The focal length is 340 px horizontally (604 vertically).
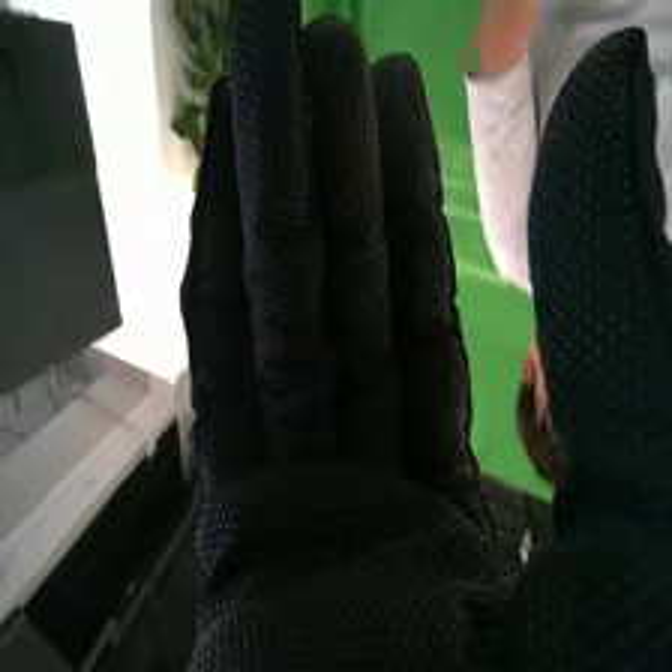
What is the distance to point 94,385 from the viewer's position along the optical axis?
296.6 cm

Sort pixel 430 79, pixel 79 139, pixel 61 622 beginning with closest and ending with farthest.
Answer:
pixel 79 139 → pixel 430 79 → pixel 61 622

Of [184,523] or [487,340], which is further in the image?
[184,523]

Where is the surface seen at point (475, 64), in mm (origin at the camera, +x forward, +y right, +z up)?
(647, 261, 291)

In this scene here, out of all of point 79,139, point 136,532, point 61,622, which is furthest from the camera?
point 136,532

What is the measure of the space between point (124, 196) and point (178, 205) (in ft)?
1.228

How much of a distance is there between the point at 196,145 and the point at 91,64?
68.0 cm

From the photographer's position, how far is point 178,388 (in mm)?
3174

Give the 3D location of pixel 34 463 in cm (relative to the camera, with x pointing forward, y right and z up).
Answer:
(239.9, -217.8, -52.2)

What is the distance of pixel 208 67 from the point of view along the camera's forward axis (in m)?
2.420

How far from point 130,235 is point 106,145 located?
0.412 meters

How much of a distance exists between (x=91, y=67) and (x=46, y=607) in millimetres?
1950

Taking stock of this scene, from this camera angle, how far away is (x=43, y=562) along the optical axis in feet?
6.710

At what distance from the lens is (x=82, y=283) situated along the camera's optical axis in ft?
2.169

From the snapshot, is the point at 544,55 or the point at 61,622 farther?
the point at 61,622

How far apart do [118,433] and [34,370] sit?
98.89 inches

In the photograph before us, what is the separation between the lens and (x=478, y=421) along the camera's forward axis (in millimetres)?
1620

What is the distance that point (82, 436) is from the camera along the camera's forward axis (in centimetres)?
263.5

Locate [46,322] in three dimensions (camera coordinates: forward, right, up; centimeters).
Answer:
(62.2, -54.3, 1.2)

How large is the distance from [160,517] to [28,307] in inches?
110.44

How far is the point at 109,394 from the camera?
295.5 cm

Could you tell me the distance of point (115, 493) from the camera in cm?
254.2
